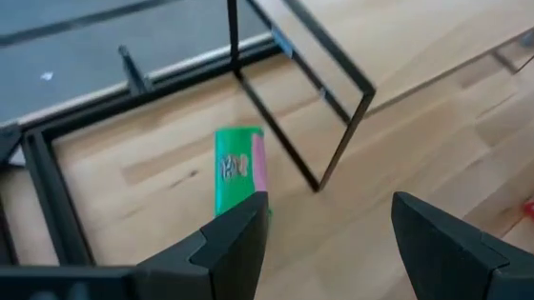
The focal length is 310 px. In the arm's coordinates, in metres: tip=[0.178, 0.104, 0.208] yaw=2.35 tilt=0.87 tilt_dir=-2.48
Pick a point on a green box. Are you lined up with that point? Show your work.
Green box: at (238, 170)
Spot straight below the gripper: (287, 284)
Error right in the picture ≈ -0.045 m
Error up in the picture ≈ 0.060 m
Picture right, in the arm's axes = (cos(yaw), sin(yaw)) = (cos(2.35), sin(2.35)) = (-0.703, 0.711)
Picture up, in the arm's axes = (-sin(yaw), cos(yaw)) = (-0.711, -0.703)
Move = error right * picture right + error up * picture up = -0.045 * (-0.703, 0.711) + 0.060 * (-0.711, -0.703) = (-0.011, -0.074) m
Target = tip + move = (0.178, 0.104) + (-0.011, -0.074) = (0.167, 0.030) m
Length of the move = sqrt((-0.011)^2 + (-0.074)^2) = 0.075 m
Lined up (within 0.02 m)? 0.075 >= 0.02, so no
